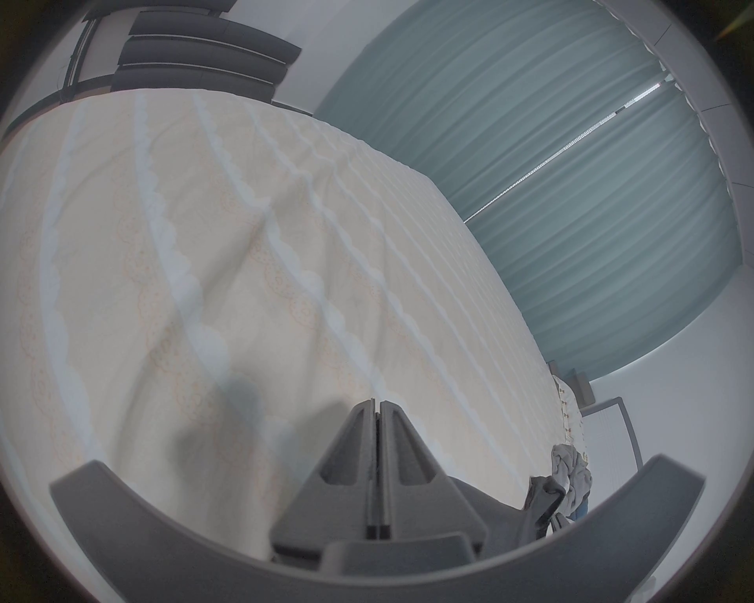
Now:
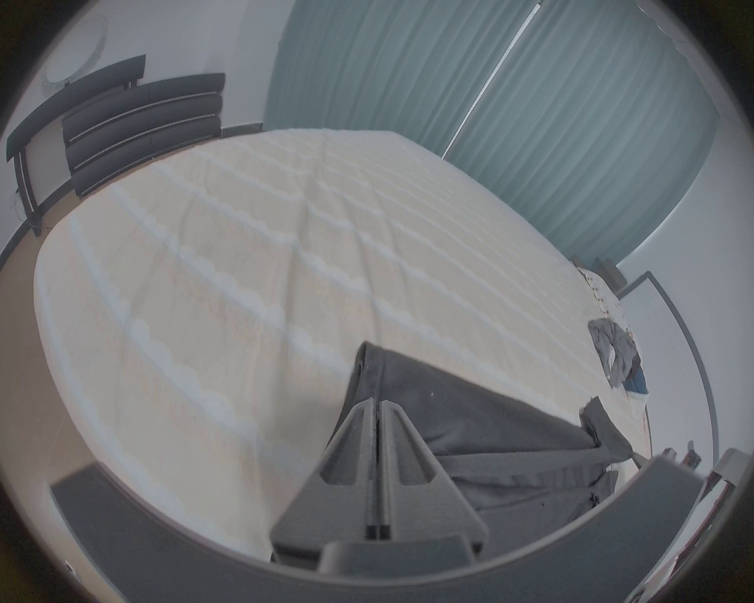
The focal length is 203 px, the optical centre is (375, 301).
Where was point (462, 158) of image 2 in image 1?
[483, 230]
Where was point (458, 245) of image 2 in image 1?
[461, 351]
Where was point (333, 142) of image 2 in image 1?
[364, 157]
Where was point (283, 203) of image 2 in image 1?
[231, 207]
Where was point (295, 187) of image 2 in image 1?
[272, 187]
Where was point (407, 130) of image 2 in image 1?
[443, 182]
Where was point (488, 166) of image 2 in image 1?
[505, 247]
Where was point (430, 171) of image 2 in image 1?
[453, 234]
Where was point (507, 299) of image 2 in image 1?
[492, 439]
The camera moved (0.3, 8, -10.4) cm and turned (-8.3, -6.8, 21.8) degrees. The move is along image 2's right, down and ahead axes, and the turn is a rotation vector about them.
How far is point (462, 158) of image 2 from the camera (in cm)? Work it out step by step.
In image 1: (483, 230)
Lens distortion: too large to triangulate
Depth ≈ 113.9 cm
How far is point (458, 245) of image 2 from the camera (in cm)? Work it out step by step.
In image 1: (461, 351)
Lens distortion: small
Without the rotation = (461, 351) rotated by (8.3, 6.8, -21.8) degrees = (497, 282)
Parallax in x = 497 - 458 = 39 px
Pixels from centre = 497 - 375 = 122 px
Depth = (focal length * move right - pixels from centre * move ahead) / parallax = (203 * 0.3 - 122 * (-10.4)) / 39 = (60.9 - (-1268.8)) / 39 = 1329.7 / 39 = 34.1 cm
